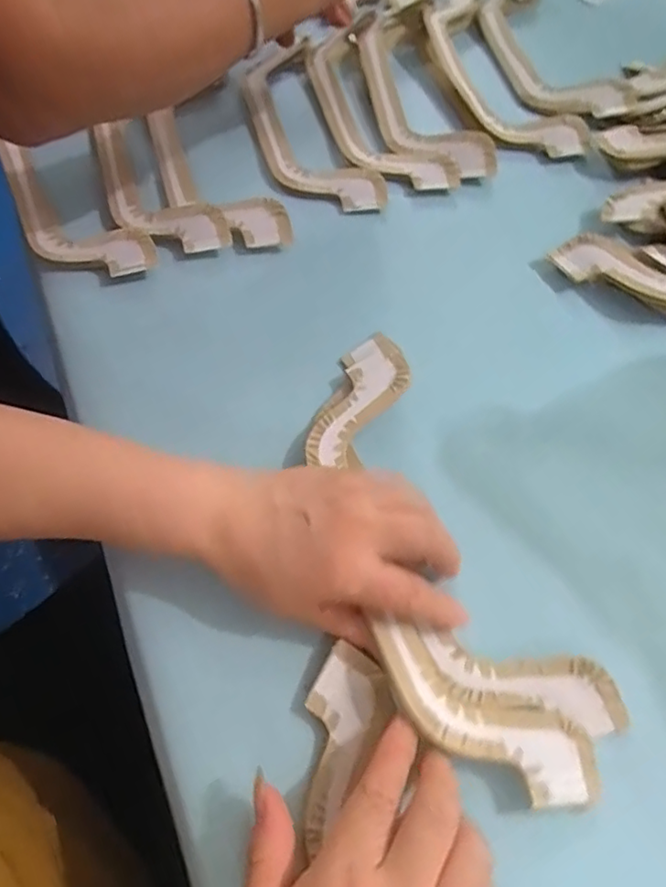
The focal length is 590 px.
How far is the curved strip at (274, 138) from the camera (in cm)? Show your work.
Endpoints: (267, 55), (353, 212)
Real size ≈ 16.1 cm
Apparent size = sqrt((353 - 267)^2 + (212 - 55)^2) = 179 px
Depth = focal length * real size / apparent size = 590 * 16.1 / 179 = 53.1 cm
